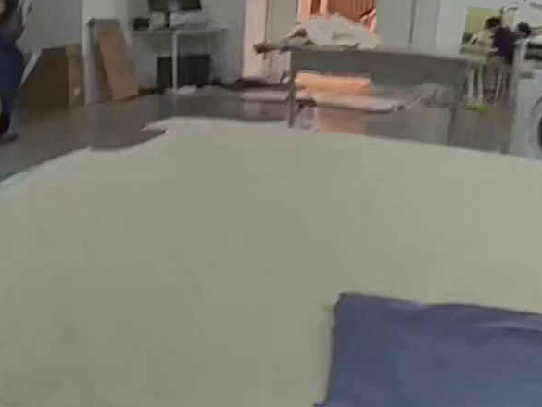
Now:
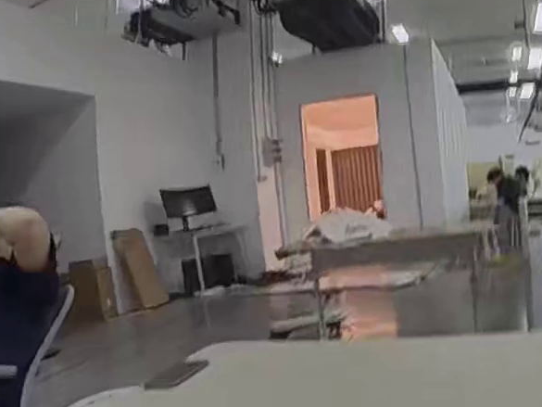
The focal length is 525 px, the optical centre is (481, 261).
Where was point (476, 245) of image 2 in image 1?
[462, 82]
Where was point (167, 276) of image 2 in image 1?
[140, 70]
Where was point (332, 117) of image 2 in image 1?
out of view
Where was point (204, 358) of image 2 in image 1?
[161, 127]
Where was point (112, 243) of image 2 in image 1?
[88, 31]
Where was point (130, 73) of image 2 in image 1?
out of view
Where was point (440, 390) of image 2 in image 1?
[409, 186]
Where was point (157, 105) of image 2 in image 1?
out of view
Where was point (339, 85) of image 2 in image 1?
out of view
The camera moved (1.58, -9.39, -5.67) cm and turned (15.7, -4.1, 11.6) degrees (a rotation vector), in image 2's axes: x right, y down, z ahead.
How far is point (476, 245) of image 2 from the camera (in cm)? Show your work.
Match in image 1: (462, 82)
Lens distortion: too large to triangulate
Depth ≈ 236.4 cm
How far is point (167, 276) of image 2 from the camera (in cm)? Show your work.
Match in image 1: (140, 70)
Lens distortion: too large to triangulate
Depth ≈ 561.1 cm
